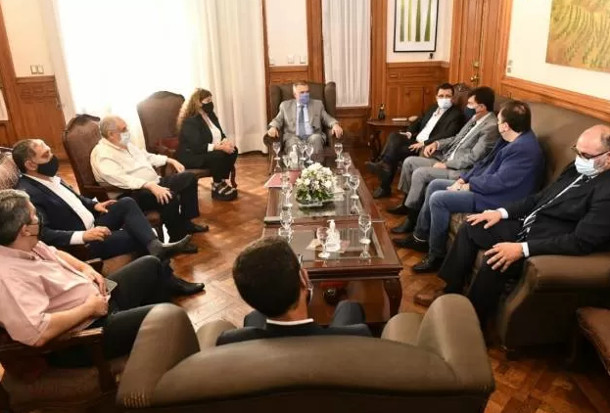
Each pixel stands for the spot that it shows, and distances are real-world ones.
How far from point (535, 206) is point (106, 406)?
2270 millimetres

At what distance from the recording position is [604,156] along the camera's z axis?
2152 millimetres

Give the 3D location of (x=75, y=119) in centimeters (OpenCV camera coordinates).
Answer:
(-152, -57, 324)

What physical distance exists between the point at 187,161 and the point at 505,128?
2.50 metres

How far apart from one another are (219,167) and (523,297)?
287 cm

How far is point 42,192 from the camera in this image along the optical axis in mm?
2457

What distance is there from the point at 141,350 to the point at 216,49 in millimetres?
4956

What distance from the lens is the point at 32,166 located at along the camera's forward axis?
2.46 m

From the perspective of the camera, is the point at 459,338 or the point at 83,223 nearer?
the point at 459,338

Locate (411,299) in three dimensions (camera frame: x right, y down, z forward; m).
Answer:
(0.61, 0.54, 2.79)

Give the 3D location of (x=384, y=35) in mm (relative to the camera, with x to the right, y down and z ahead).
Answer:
(903, -1944, 5552)

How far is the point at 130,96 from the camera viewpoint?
5574 mm

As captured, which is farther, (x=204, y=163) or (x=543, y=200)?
(x=204, y=163)

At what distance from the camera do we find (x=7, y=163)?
246cm

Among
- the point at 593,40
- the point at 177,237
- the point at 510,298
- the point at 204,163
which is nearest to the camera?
the point at 510,298

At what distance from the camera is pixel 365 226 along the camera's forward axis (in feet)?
8.14

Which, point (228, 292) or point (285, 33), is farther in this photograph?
point (285, 33)

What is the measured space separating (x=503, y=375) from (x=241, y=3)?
184 inches

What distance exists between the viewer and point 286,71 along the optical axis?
5.66 metres

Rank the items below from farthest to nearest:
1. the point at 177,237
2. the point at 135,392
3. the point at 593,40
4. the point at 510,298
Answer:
1. the point at 177,237
2. the point at 593,40
3. the point at 510,298
4. the point at 135,392

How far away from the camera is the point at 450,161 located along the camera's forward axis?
3584mm

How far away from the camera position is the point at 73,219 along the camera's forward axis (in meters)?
2.54

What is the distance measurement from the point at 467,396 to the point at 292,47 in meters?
5.16
